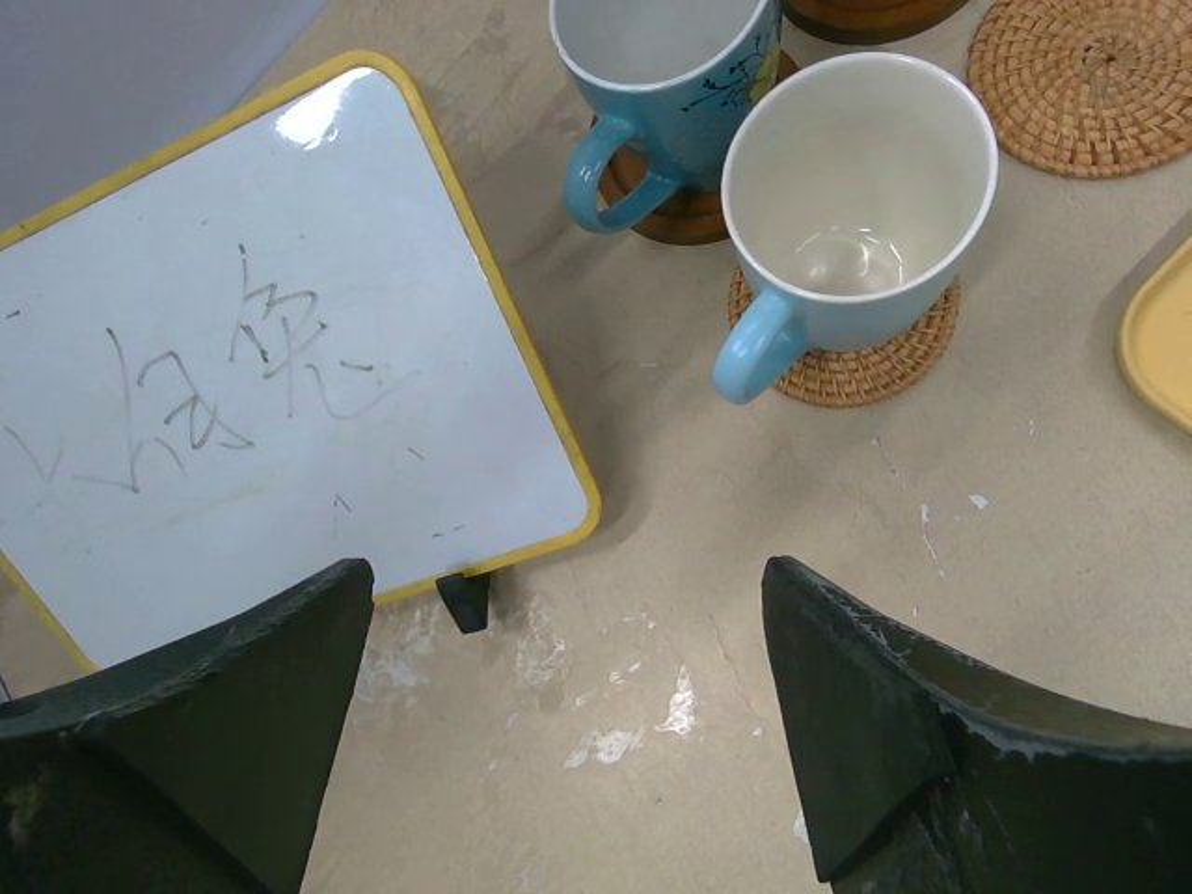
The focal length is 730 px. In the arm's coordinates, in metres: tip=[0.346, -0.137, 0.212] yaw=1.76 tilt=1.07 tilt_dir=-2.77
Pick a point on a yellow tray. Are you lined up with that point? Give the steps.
Yellow tray: at (1157, 325)
Going straight down, the gripper lands at: (721, 590)
Offset right in the image ~ 0.180 m
Offset up in the image ~ 0.102 m
Image right, in the arm's axes = (cos(yaw), sin(yaw)) = (cos(1.76), sin(1.76)) = (-0.188, 0.982)
Image up, in the arm's axes = (-sin(yaw), cos(yaw)) = (-0.982, -0.188)
Move = offset right * image right + offset up * image up = 0.180 * (-0.188, 0.982) + 0.102 * (-0.982, -0.188) = (-0.134, 0.158) m
Target = tip + move = (0.346, -0.137) + (-0.134, 0.158) = (0.212, 0.021) m
Length of the move = sqrt((-0.134)**2 + 0.158**2) = 0.207 m
Lined up (within 0.02 m)? 0.207 >= 0.02, so no
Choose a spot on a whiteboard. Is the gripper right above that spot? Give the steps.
Whiteboard: at (270, 371)
Going straight down, the gripper lands at: (721, 590)
Offset right in the image ~ -0.172 m
Offset up in the image ~ 0.091 m
Image right, in the arm's axes = (cos(yaw), sin(yaw)) = (cos(1.76), sin(1.76)) = (-0.188, 0.982)
Image up, in the arm's axes = (-sin(yaw), cos(yaw)) = (-0.982, -0.188)
Move = offset right * image right + offset up * image up = -0.172 * (-0.188, 0.982) + 0.091 * (-0.982, -0.188) = (-0.057, -0.186) m
Target = tip + move = (0.346, -0.137) + (-0.057, -0.186) = (0.289, -0.323) m
Length of the move = sqrt((-0.057)**2 + (-0.186)**2) = 0.195 m
Lined up (within 0.02 m)? 0.195 >= 0.02, so no
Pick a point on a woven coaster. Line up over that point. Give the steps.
Woven coaster: at (1083, 84)
Going straight down, the gripper lands at: (721, 590)
Offset right in the image ~ 0.166 m
Offset up in the image ~ 0.211 m
Image right, in the arm's axes = (cos(yaw), sin(yaw)) = (cos(1.76), sin(1.76)) = (-0.188, 0.982)
Image up, in the arm's axes = (-sin(yaw), cos(yaw)) = (-0.982, -0.188)
Move = offset right * image right + offset up * image up = 0.166 * (-0.188, 0.982) + 0.211 * (-0.982, -0.188) = (-0.238, 0.123) m
Target = tip + move = (0.346, -0.137) + (-0.238, 0.123) = (0.108, -0.014) m
Length of the move = sqrt((-0.238)**2 + 0.123**2) = 0.268 m
Already lined up (within 0.02 m)? 0.268 >= 0.02, so no
